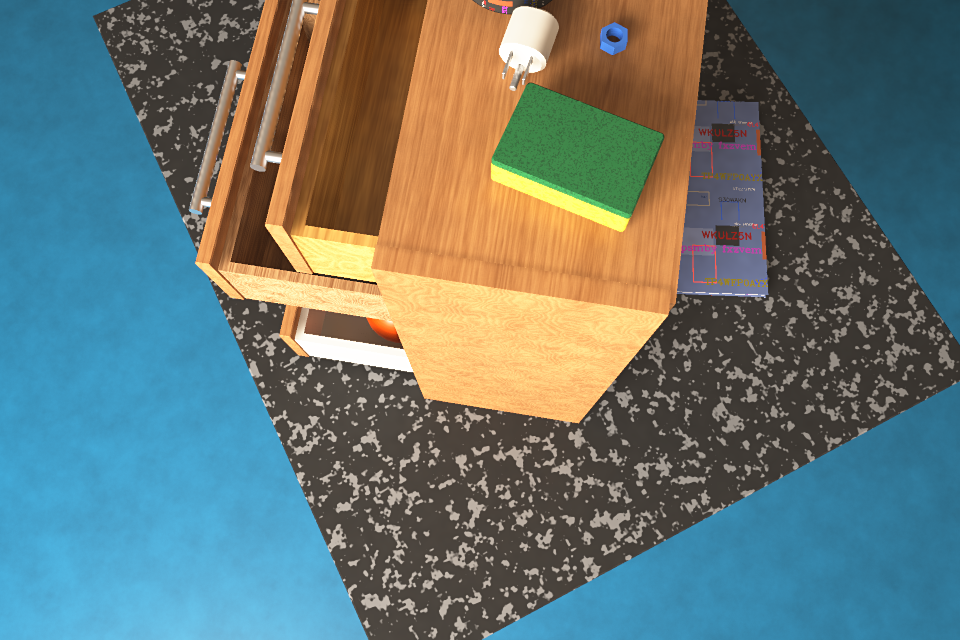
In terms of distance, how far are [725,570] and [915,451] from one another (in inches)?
17.81

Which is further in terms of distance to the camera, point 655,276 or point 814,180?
point 814,180

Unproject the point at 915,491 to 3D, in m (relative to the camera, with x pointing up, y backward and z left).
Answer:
(-0.335, -1.602, -0.850)

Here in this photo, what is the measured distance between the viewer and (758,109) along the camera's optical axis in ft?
3.325

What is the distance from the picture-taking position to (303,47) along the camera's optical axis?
0.740 meters

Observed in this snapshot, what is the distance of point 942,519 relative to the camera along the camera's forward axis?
158.8 centimetres

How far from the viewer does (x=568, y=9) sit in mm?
531

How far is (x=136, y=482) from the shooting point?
5.283 feet

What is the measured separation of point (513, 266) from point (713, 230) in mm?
556

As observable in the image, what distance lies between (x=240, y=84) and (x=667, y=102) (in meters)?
0.689

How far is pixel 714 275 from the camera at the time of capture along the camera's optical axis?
3.143 feet

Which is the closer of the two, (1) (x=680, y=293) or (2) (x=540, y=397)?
(2) (x=540, y=397)

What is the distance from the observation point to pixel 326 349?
87.9cm

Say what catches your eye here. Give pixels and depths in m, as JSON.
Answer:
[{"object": "nut", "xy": [616, 32], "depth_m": 0.522}, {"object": "charger", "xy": [527, 42], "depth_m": 0.495}]

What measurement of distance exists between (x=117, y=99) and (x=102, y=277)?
1.366ft

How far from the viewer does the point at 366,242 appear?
20.73 inches

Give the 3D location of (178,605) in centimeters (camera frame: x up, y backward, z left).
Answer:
(-54.0, -155.1, 57.0)

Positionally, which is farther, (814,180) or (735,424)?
(814,180)
